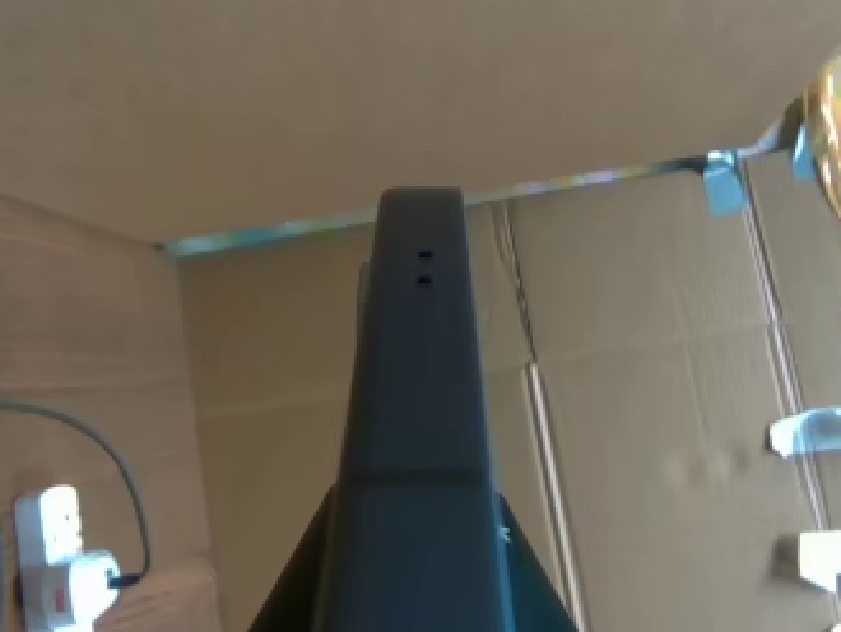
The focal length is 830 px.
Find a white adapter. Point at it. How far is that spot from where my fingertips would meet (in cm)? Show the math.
Where the fingertips would meet: at (422, 526), depth ≈ 9.5 cm
White adapter: at (67, 592), depth ≈ 63.6 cm
Forward = object depth − fingertip depth = 63.6 − 9.5 = 54.1 cm
Right of the fingertips ≈ -28.0 cm
Down from the fingertips ≈ 24.4 cm
Total distance = √(forward² + right² + down²) = √(54.1² + (-28.0)² + 24.4²) = 65.6 cm
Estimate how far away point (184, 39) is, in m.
0.503
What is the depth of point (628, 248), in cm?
104.3
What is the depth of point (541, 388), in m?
1.026
